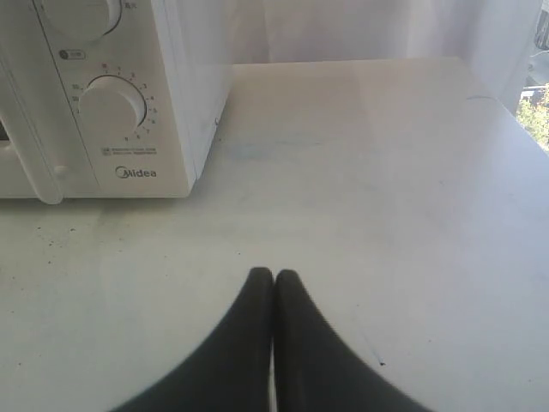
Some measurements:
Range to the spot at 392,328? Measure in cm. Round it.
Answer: 28 centimetres.
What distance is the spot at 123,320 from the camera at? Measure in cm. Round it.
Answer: 30 centimetres.
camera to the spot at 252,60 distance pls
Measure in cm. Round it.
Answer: 77 centimetres.
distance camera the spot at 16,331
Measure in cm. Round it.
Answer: 31 centimetres.
